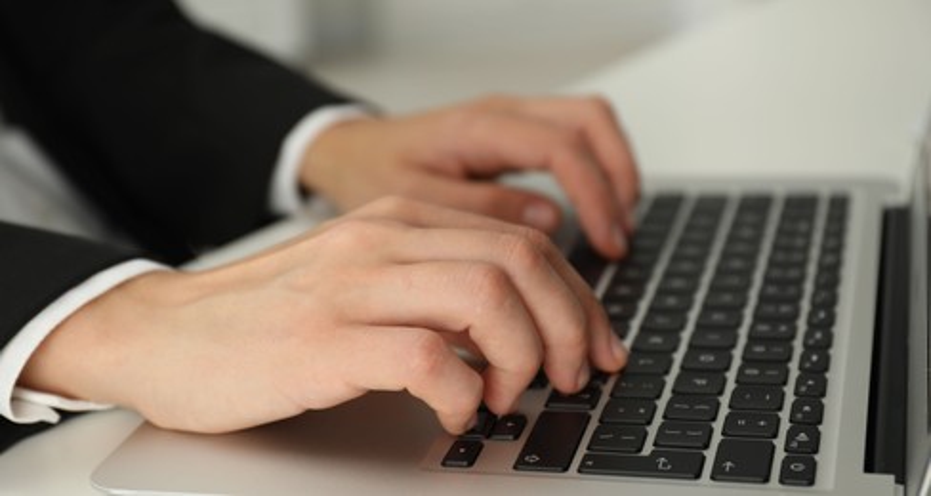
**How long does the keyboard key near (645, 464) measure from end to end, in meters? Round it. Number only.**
0.04

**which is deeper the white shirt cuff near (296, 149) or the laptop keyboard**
white shirt cuff

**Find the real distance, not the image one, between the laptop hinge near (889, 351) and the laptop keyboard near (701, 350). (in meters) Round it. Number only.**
0.07

